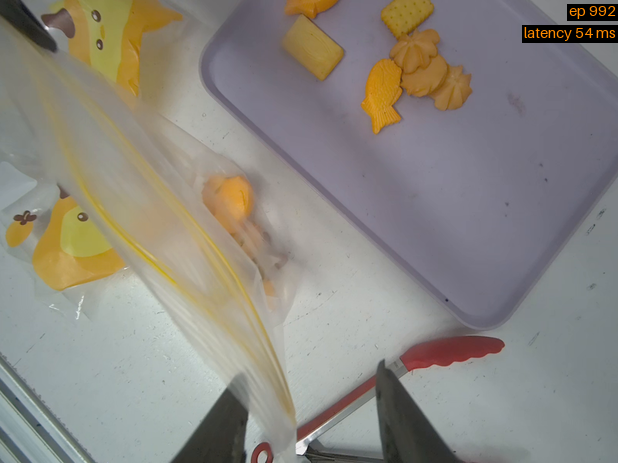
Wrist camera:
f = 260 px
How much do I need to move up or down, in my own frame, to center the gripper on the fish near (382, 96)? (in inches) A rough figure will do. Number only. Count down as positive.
-4

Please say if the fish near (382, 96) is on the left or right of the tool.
right

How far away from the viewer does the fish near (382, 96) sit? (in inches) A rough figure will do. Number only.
10

